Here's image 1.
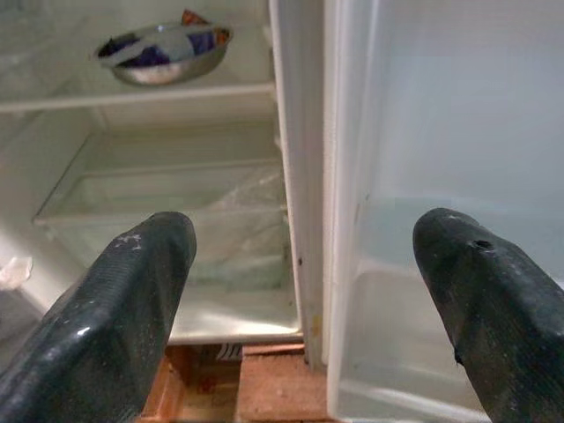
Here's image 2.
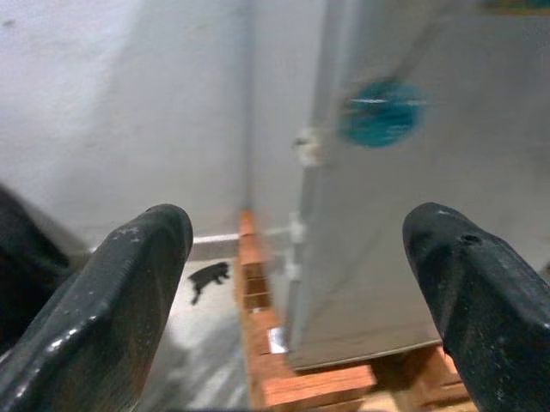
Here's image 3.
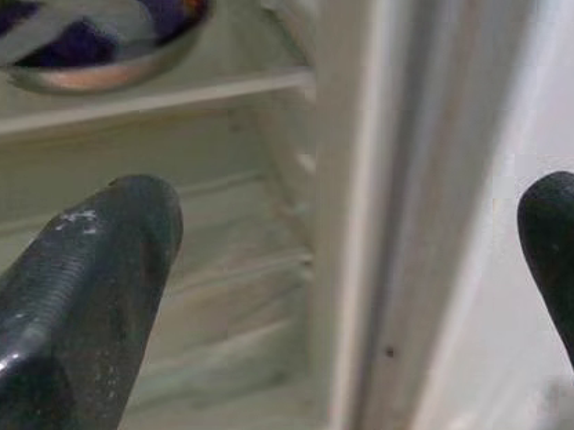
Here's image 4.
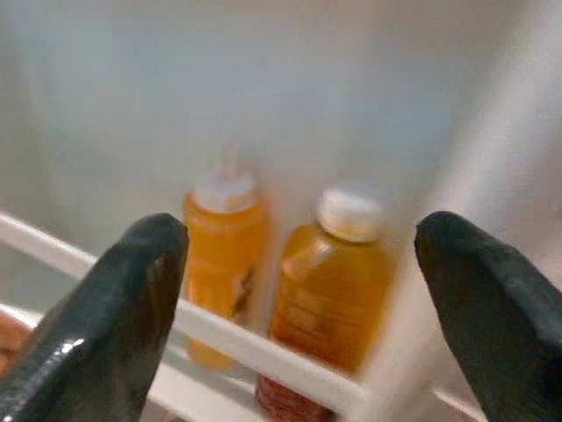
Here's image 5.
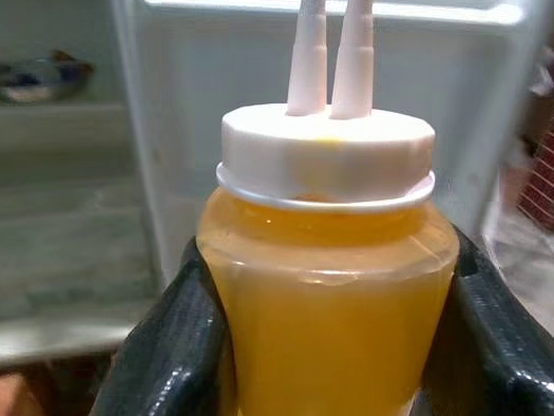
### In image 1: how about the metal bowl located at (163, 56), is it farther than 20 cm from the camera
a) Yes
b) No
a) Yes

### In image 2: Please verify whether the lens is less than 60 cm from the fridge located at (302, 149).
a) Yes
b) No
a) Yes

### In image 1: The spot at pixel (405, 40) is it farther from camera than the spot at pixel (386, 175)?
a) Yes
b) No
b) No

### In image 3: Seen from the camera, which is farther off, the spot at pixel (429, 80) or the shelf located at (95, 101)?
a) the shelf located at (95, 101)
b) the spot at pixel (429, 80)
a) the shelf located at (95, 101)

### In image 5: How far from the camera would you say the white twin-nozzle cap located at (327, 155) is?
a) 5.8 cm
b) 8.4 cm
a) 5.8 cm

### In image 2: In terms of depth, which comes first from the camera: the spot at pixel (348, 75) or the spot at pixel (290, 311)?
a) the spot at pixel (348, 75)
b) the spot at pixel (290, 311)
a) the spot at pixel (348, 75)

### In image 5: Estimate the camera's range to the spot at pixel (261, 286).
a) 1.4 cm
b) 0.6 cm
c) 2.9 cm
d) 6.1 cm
d) 6.1 cm

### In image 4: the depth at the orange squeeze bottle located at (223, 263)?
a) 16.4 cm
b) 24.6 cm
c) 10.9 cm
b) 24.6 cm

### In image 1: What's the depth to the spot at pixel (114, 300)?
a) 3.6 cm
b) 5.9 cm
b) 5.9 cm

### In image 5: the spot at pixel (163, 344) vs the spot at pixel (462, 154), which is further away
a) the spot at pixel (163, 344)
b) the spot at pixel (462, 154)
b) the spot at pixel (462, 154)

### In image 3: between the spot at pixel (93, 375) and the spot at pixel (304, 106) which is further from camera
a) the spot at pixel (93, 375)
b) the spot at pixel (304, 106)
b) the spot at pixel (304, 106)

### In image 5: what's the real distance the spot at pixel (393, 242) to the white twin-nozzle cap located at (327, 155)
1.7 cm

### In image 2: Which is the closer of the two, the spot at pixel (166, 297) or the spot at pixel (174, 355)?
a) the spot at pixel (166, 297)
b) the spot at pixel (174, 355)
a) the spot at pixel (166, 297)

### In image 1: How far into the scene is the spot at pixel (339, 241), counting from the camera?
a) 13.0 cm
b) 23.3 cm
b) 23.3 cm

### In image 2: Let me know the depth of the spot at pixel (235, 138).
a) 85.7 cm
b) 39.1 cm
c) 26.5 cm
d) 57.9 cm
a) 85.7 cm

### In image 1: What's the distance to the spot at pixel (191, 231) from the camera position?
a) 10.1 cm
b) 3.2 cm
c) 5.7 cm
a) 10.1 cm

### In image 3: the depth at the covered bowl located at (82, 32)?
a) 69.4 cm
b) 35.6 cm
b) 35.6 cm

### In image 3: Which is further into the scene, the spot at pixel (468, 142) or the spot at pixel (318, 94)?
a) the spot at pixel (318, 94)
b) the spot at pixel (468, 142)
a) the spot at pixel (318, 94)

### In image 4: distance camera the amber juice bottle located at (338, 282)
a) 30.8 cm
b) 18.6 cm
b) 18.6 cm

